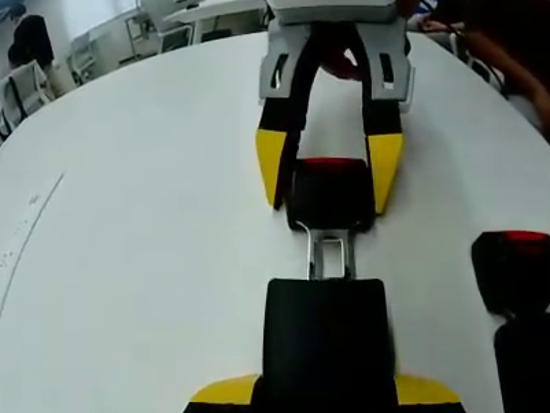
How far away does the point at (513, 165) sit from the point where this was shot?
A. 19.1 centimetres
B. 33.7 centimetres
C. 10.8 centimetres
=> A. 19.1 centimetres
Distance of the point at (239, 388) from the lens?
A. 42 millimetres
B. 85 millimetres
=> B. 85 millimetres
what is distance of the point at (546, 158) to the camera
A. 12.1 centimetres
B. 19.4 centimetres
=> B. 19.4 centimetres
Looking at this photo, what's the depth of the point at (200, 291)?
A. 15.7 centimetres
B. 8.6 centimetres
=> A. 15.7 centimetres
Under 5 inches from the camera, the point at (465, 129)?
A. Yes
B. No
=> B. No
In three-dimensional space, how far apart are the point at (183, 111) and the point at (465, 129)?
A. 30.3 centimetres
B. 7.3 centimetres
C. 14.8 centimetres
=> A. 30.3 centimetres
